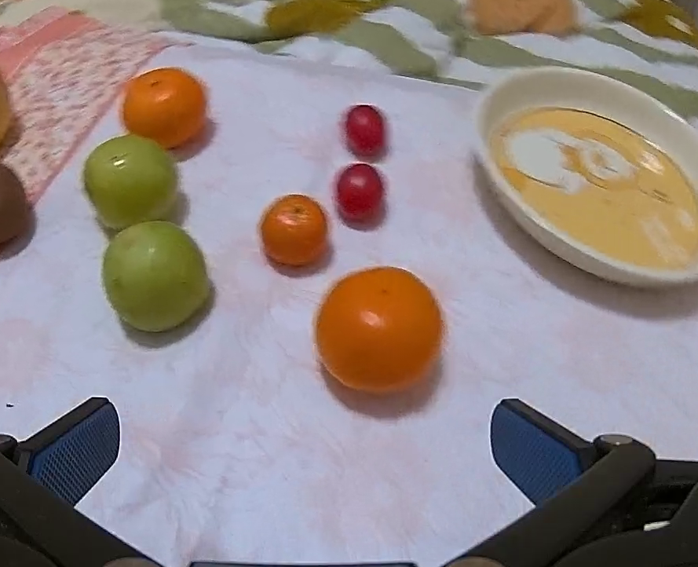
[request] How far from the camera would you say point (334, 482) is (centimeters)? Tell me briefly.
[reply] About 24.8 cm.
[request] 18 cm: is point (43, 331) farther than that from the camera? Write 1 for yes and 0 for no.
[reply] 1
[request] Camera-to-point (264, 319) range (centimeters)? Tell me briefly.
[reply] Approximately 29.6 cm.
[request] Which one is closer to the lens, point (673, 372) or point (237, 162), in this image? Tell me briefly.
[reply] The nearer one is point (673, 372).
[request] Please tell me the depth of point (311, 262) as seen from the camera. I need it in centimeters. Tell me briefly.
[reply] 32.0 cm from the camera.
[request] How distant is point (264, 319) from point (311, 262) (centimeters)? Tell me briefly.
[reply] Approximately 4.4 cm.
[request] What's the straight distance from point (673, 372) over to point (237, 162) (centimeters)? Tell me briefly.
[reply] Around 29.4 cm, point to point.
